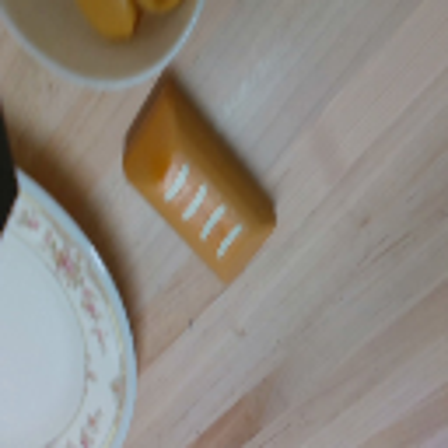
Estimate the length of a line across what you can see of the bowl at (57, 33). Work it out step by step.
True span ≈ 8.2 cm
Edge pixels: (22, 45), (183, 45)
Span in the image = 183 - 22 = 161 px
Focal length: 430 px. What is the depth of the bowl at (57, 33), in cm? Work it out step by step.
Depth = focal length * true span / span in the image = 430 * 8.2 / 161 = 21.9 cm
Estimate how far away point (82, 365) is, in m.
0.34
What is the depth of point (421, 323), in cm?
32.7
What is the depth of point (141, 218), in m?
0.29
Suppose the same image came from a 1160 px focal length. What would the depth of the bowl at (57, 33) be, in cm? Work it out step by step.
Depth = focal length * true span / span in the image = 1160 * 8.2 / 161 = 59.1 cm
